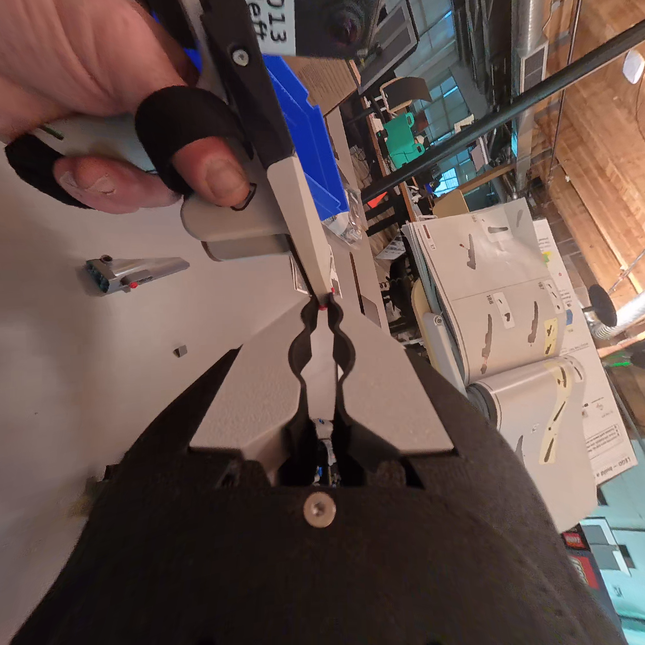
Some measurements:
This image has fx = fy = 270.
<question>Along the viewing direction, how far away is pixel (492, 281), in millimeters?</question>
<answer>401 millimeters from the camera.</answer>
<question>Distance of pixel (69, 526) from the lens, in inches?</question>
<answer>Around 6.2 inches.</answer>
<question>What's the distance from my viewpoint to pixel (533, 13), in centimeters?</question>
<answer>About 355.5 centimeters from the camera.</answer>
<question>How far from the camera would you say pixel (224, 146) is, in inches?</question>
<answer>It's 4.4 inches away.</answer>
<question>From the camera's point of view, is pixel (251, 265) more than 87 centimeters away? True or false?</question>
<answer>false</answer>
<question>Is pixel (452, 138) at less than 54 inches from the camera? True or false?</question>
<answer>true</answer>
